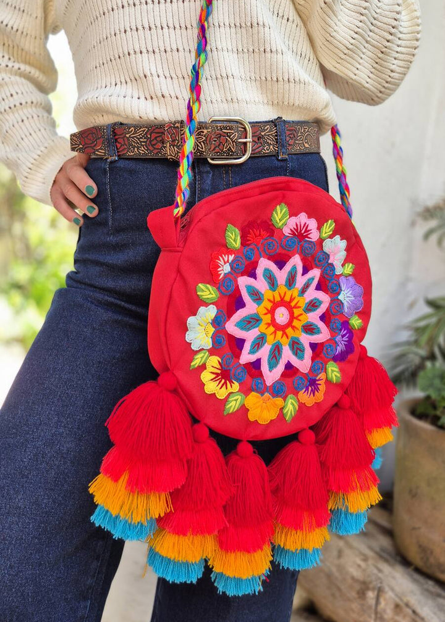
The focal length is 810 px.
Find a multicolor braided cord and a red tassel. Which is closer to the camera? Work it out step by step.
Multicolor braided cord: at (341, 168), depth ≈ 104.6 cm
Red tassel: at (149, 438), depth ≈ 83.2 cm
Compare the depths: 83.2 < 104.6
Closer: red tassel
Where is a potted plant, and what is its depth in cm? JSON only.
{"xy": [421, 430], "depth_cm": 137.8}
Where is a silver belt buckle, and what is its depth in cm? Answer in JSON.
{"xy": [239, 140], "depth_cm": 90.3}
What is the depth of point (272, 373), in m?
0.894
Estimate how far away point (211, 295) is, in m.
0.863
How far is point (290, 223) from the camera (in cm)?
89.6
